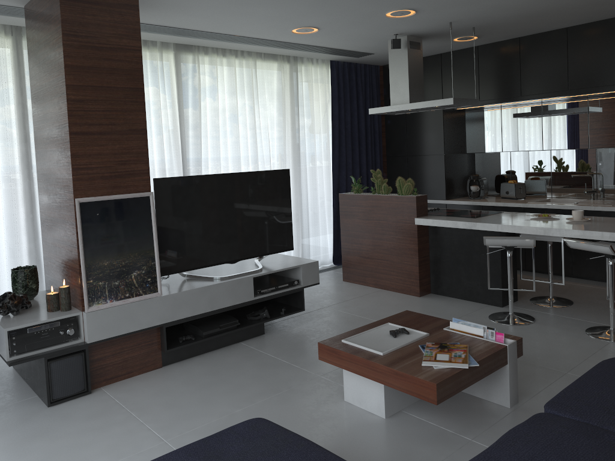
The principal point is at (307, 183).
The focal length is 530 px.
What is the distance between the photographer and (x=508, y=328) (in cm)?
408

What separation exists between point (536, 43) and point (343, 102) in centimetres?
230

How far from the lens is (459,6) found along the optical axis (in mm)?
4349

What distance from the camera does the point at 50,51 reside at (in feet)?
11.1

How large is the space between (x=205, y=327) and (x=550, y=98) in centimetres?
419

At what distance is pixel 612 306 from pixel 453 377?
2008mm

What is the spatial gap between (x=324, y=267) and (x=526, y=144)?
2.81m

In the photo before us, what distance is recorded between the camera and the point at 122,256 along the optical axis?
341 centimetres

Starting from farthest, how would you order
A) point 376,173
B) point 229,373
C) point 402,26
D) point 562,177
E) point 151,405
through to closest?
1. point 562,177
2. point 376,173
3. point 402,26
4. point 229,373
5. point 151,405

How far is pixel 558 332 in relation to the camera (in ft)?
12.9

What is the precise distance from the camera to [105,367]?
3.37 meters

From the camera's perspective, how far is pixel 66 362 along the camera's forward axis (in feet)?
10.4

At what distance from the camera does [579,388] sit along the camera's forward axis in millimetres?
2366

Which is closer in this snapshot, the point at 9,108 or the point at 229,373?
the point at 229,373

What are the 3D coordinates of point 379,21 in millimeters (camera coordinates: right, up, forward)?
(645, 1437, 4724)

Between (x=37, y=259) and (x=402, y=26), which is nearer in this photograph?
(x=37, y=259)

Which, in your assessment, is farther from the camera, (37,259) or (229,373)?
(37,259)

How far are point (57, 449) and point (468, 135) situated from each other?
5.63 m

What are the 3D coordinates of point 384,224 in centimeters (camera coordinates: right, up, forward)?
(77, -42, 531)

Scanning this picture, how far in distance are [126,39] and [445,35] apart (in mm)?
3299

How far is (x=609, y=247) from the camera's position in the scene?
3.53m

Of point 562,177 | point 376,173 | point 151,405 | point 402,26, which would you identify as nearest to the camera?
point 151,405

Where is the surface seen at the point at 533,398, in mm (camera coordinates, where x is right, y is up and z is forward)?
(1244, -1190, 2926)
